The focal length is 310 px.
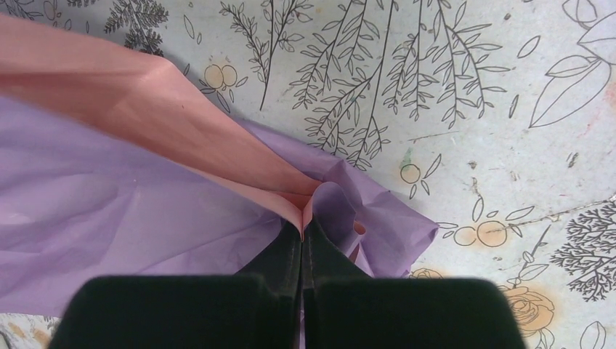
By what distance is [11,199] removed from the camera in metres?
0.16

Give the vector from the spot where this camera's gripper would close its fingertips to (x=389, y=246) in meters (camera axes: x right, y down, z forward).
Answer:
(0.039, 0.013, -0.005)

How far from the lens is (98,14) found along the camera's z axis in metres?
0.14

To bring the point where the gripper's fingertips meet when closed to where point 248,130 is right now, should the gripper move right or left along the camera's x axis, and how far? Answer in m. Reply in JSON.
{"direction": "left", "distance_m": 0.025}

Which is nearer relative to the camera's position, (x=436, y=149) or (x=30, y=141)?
(x=436, y=149)

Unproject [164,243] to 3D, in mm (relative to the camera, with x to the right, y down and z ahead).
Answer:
(-79, 36, 170)

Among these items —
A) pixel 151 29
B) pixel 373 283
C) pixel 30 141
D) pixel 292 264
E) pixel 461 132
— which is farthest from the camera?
pixel 30 141

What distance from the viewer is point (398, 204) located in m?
0.13

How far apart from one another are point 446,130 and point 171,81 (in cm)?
11.8

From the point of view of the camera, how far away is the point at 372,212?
0.449 ft

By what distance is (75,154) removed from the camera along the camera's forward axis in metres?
0.16

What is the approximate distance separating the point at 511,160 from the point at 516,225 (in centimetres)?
2.8

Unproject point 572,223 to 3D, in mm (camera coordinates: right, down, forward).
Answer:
(99, 17, 116)

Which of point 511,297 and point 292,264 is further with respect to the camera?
point 511,297

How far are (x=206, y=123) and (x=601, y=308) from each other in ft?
0.60

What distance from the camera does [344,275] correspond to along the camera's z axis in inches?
3.02

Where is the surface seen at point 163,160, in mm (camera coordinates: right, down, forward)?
(-73, -9, 155)

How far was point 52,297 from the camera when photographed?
18.2cm

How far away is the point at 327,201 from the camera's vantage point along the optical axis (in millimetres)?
141

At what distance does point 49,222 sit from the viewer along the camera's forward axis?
0.17 meters

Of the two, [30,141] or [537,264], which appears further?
[30,141]

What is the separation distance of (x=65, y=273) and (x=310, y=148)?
0.532 ft

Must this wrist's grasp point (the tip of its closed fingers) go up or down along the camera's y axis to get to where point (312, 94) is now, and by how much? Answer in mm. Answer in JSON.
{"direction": "up", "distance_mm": 52}

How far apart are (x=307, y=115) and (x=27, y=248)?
0.574 ft

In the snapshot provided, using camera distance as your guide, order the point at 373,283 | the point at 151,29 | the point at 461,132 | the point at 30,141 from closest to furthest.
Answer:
the point at 373,283, the point at 461,132, the point at 151,29, the point at 30,141

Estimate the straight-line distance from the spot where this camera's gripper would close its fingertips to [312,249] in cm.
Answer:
5.3

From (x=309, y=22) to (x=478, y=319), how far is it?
112mm
